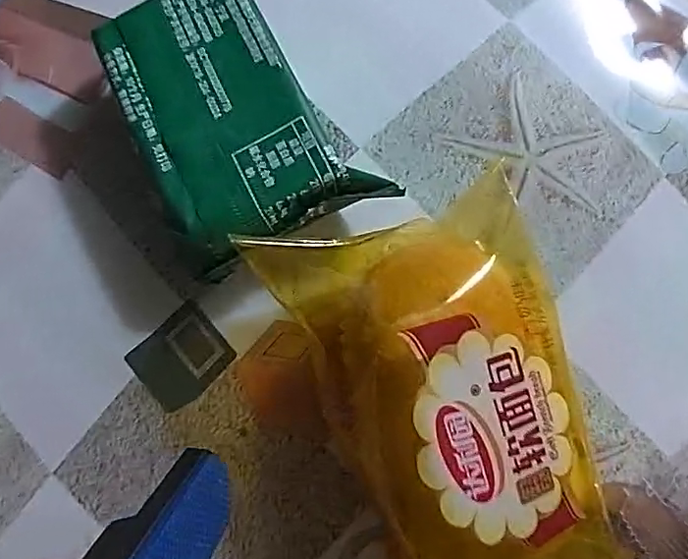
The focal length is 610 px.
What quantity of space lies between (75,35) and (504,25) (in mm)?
134

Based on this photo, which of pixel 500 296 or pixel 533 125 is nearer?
pixel 500 296

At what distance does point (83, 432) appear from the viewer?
15.0 cm

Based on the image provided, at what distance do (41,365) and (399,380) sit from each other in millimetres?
105

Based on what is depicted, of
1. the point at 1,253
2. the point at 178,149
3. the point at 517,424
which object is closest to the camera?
the point at 517,424

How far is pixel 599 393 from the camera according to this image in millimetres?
153

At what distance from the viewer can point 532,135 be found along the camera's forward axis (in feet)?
0.533

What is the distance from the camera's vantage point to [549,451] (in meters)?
0.115

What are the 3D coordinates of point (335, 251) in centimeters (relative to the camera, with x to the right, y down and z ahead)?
(-0.2, -0.6, 12.9)

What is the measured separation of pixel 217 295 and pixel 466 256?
6.8 centimetres

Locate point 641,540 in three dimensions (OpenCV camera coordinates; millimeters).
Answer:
(83, 76, 147)

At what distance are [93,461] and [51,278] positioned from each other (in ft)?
0.165

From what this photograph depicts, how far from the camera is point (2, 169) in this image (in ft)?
0.523

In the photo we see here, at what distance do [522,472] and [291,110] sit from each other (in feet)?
0.306

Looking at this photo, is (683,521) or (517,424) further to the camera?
(683,521)

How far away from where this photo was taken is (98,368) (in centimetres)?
15.3

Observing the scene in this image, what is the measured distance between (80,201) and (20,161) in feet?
0.087

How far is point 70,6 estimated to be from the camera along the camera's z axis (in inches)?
6.57

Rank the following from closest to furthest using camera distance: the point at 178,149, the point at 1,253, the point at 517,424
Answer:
the point at 517,424, the point at 178,149, the point at 1,253

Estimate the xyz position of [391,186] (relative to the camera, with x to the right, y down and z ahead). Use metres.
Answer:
(0.011, -0.022, 0.143)

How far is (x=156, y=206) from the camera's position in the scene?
0.520ft

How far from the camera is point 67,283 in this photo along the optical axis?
15.5 cm
